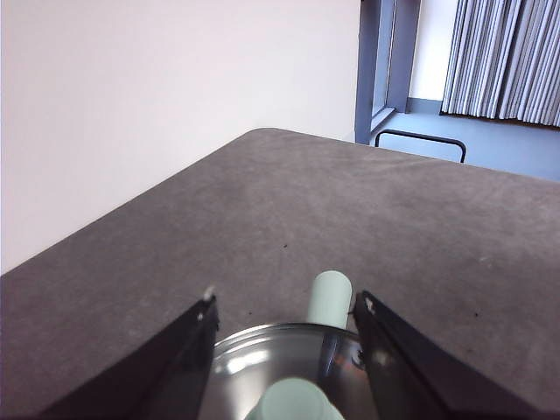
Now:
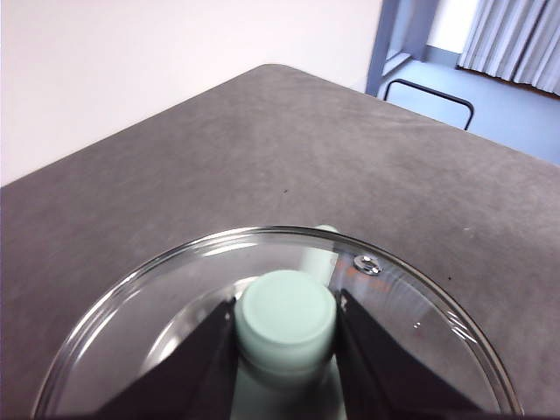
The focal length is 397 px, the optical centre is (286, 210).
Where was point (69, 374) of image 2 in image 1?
out of view
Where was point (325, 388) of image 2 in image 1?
moved
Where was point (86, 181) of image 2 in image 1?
[77, 265]
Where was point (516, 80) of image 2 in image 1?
[501, 116]
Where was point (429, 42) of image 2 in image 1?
[410, 95]
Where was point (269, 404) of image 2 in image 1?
moved
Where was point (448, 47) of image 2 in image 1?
[429, 97]
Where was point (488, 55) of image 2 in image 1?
[468, 98]
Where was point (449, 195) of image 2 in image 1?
[457, 227]
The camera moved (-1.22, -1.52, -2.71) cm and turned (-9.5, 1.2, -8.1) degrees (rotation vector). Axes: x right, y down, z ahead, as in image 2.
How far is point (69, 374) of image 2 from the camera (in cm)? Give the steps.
Same point in image 1: out of view, so can't triangulate
Depth ≈ 13.4 cm
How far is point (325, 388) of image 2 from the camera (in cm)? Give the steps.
Same point in image 1: it moved, so can't triangulate
Depth ≈ 10.7 cm
